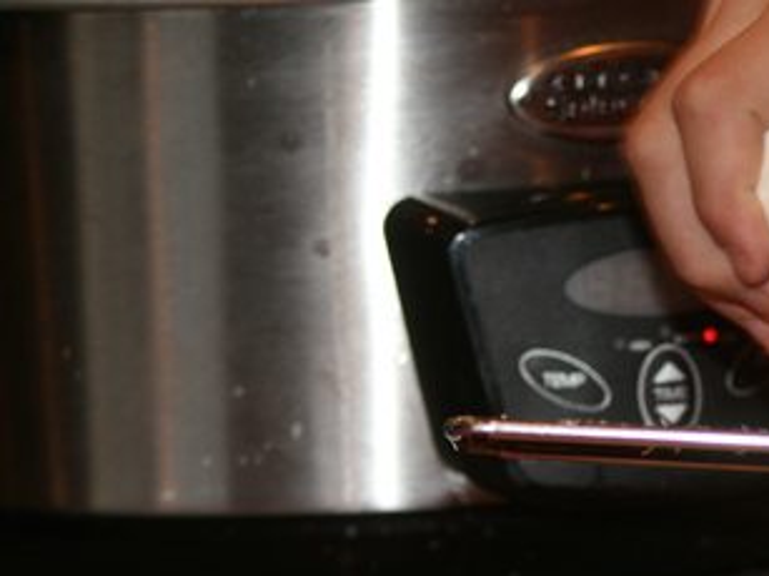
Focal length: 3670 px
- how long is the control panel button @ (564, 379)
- 2.6 centimeters.
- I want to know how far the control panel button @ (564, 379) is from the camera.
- 95.3 centimeters.
